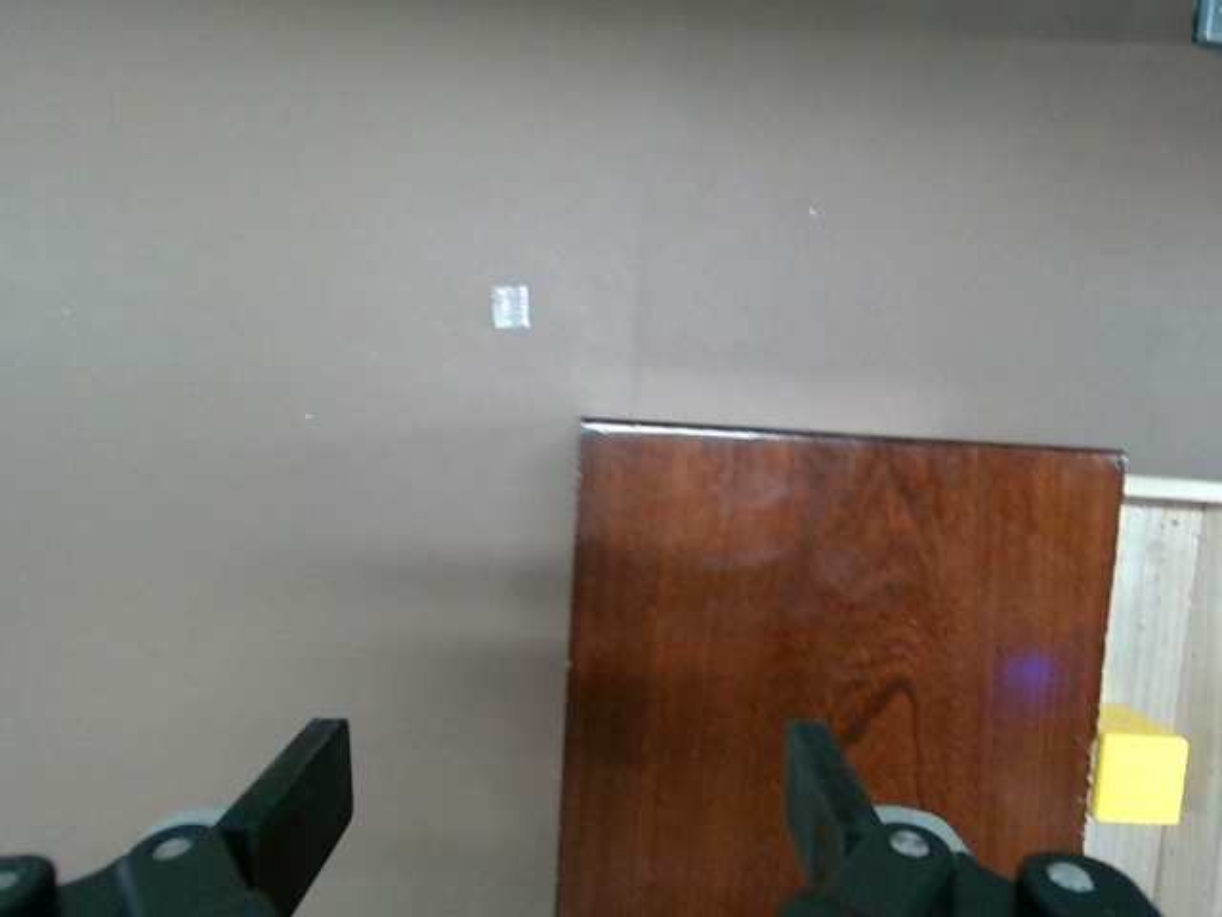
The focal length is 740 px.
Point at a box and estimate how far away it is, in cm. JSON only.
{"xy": [839, 612], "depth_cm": 34.4}
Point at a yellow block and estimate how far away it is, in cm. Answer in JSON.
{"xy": [1142, 763], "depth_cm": 40.2}
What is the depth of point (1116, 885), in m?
0.093
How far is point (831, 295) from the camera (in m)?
0.544
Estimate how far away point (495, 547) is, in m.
0.547
